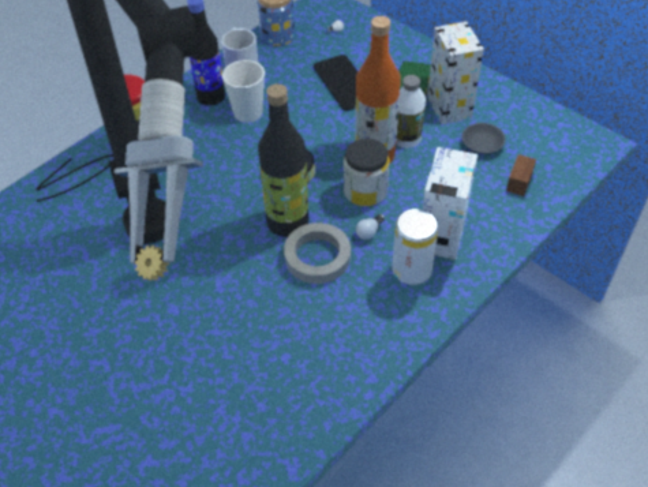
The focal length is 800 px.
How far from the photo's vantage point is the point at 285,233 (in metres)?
1.384

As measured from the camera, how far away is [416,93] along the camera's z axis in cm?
143.6

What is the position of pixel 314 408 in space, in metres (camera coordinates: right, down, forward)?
(-0.014, 0.244, 1.189)

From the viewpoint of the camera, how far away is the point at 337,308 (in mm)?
1297

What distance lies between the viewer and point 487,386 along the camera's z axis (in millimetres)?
2022

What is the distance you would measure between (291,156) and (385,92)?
0.724ft

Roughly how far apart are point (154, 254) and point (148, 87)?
21.3cm

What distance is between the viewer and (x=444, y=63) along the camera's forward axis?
1.470 meters

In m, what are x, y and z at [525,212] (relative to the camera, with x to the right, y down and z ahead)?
(0.356, -0.056, 1.418)

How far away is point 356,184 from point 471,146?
0.268 m

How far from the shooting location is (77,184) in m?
1.474

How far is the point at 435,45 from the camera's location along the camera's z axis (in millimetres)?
1494

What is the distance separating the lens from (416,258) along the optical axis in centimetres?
126.4

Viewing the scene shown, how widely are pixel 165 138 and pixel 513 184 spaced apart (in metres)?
0.697

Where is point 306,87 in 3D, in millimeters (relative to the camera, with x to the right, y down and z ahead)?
(-36, -321, 1636)

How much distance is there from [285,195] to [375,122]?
0.224 meters

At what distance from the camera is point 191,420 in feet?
3.868
